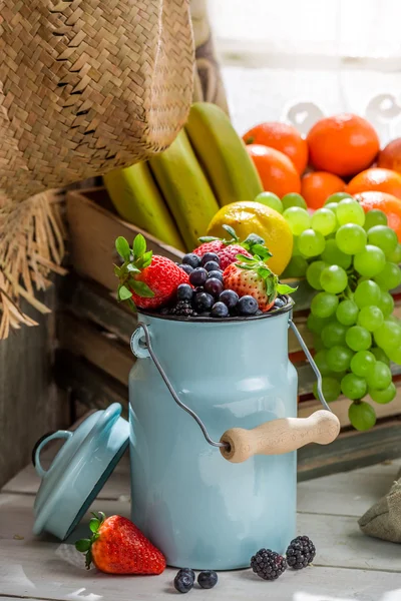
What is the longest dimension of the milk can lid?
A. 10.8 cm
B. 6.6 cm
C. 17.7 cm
A
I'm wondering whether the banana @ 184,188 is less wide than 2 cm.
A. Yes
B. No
B
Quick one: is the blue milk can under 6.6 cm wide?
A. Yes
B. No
B
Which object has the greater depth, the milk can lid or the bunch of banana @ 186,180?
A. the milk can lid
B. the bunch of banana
B
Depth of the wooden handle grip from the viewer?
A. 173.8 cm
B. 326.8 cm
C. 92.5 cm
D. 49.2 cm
C
